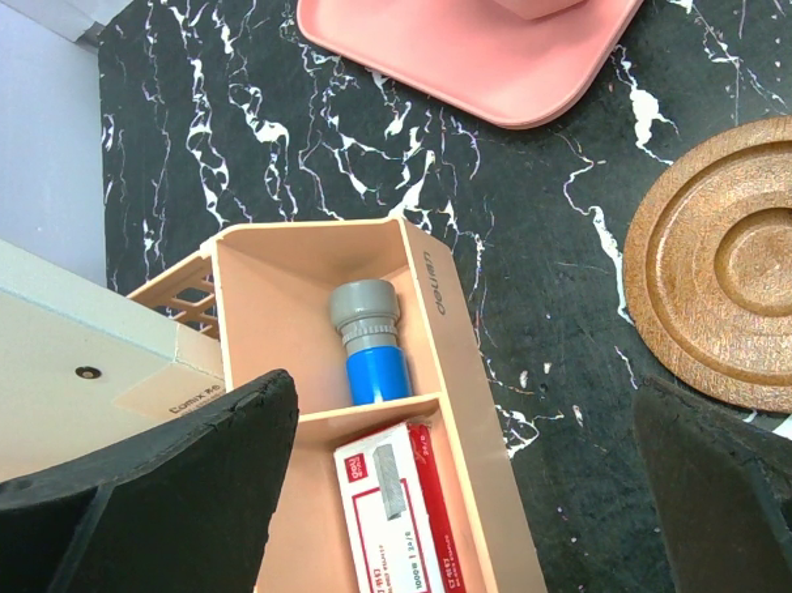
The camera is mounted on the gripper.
Q1. In the frame, are the jaws right or left of the small organizer box @ 245,290? Format: JSON
A1. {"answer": "right"}

Q2. With the blue tube as the fixed target, is the pink tray @ 507,65 moved down or up in the image? Format: JSON
A2. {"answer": "down"}

Q3. Getting the pink tray @ 507,65 to the blue tube means moving it which way on screen, right or left? Format: JSON
A3. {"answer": "left"}

